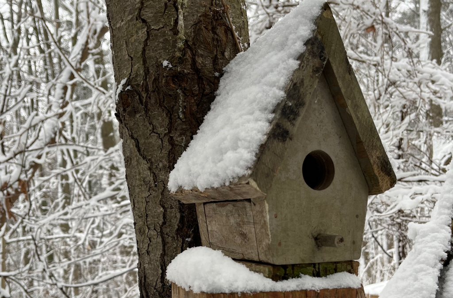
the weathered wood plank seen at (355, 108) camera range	45.7cm
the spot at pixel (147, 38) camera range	47.9cm
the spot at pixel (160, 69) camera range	46.9cm
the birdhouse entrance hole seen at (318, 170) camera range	48.6cm
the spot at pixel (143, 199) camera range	48.5cm
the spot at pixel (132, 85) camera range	47.8cm
